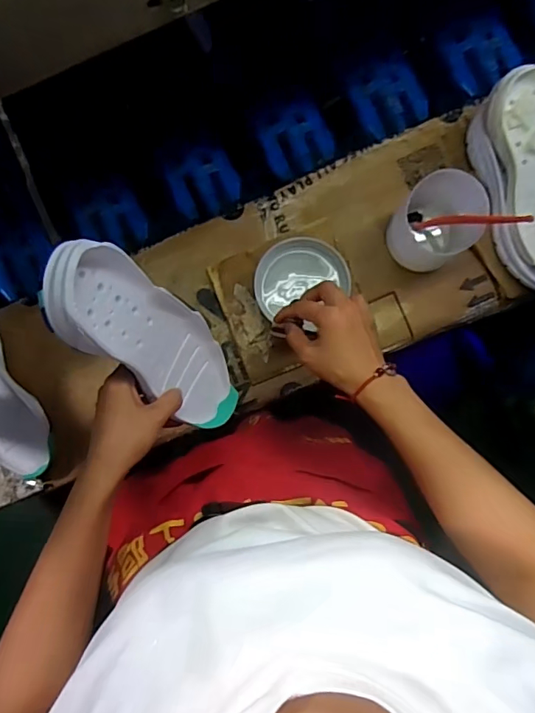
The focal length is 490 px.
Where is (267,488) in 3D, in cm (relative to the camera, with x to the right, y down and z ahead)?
(0.0, 12.2, 43.8)

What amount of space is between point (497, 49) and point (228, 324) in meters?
0.549

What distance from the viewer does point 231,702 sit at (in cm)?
19.7

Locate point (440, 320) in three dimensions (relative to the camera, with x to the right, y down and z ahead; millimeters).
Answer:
(228, -44, 675)

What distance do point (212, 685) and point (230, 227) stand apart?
21.92 inches

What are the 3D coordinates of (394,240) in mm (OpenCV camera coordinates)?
(156, -141, 638)

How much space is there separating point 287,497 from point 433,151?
50.5 centimetres

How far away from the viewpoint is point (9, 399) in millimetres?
605

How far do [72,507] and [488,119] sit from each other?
635 mm

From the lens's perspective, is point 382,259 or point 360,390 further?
point 382,259

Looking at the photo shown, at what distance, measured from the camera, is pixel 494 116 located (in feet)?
2.047

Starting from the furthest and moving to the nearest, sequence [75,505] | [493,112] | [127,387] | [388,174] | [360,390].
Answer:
[388,174] → [493,112] → [360,390] → [127,387] → [75,505]

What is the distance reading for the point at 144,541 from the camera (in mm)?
427

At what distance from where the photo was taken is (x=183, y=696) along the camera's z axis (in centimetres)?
20.3

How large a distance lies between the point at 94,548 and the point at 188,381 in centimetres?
18.3

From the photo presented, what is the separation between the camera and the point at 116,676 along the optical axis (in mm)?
209

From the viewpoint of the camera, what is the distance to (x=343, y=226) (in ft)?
2.256

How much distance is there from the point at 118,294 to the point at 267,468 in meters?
0.207

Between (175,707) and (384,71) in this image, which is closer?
(175,707)

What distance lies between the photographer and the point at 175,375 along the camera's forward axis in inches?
18.68

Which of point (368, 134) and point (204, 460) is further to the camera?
point (368, 134)

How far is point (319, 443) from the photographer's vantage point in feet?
2.108

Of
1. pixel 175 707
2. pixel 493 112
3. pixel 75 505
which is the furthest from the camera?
pixel 493 112
